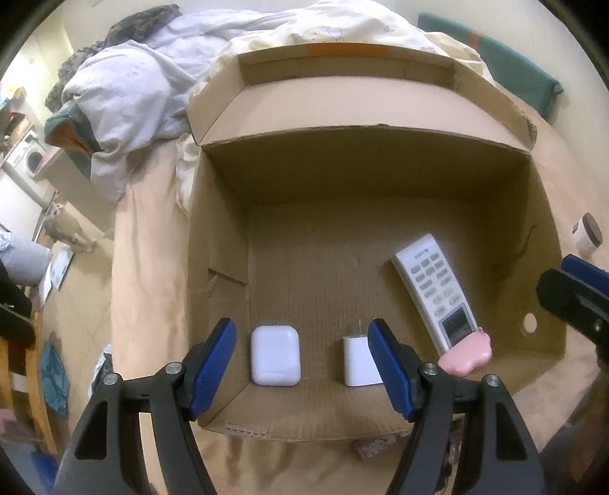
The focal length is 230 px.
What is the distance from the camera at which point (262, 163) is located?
0.17 meters

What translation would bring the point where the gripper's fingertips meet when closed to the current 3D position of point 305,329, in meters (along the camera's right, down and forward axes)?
(0.003, 0.029, 0.075)

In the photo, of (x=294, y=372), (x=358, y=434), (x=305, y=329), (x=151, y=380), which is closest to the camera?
(x=151, y=380)

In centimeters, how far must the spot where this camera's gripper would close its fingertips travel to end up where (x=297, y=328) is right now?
8.1

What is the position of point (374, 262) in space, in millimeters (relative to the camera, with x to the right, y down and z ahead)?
(69, 3, 217)

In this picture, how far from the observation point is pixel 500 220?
0.18m

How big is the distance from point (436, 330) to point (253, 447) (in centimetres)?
19.9

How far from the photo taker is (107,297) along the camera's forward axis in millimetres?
765

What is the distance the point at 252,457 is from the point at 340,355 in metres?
0.13

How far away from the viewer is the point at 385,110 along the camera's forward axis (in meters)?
0.15

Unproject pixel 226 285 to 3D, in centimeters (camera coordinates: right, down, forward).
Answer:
(-5.8, 2.0, 17.4)

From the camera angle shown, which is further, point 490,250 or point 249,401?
point 490,250

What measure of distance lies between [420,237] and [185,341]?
0.864ft

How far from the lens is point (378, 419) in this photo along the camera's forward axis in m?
0.11

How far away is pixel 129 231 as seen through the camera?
0.941 feet

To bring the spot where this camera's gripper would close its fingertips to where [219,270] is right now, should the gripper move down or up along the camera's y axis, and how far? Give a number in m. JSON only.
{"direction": "up", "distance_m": 0.026}

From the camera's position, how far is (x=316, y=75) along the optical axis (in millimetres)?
228

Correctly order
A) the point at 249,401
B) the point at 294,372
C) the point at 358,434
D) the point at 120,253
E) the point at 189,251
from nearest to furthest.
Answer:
the point at 358,434 → the point at 189,251 → the point at 249,401 → the point at 294,372 → the point at 120,253

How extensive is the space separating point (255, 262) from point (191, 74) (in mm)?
477

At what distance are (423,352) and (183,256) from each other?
27.9 centimetres

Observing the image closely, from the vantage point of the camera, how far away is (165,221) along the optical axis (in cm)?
28.3

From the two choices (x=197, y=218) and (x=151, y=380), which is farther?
(x=197, y=218)

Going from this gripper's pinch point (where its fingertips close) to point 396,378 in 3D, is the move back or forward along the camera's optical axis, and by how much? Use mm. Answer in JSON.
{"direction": "back", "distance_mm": 60}

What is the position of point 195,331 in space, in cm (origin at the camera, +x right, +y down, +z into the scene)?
(-6.1, 4.1, 12.0)

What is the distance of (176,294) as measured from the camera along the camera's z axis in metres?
0.23

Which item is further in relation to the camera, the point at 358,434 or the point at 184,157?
the point at 184,157

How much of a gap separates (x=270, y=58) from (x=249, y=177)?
0.609 feet
